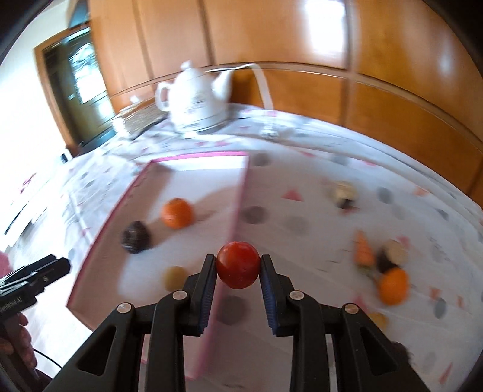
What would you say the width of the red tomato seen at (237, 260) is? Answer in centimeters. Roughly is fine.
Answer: 3 centimeters
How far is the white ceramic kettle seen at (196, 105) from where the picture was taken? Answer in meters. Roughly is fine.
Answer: 0.37 meters
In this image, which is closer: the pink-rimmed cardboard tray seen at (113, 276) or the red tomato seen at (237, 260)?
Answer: The red tomato
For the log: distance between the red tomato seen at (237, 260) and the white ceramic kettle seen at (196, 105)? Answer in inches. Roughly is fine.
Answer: 15 inches
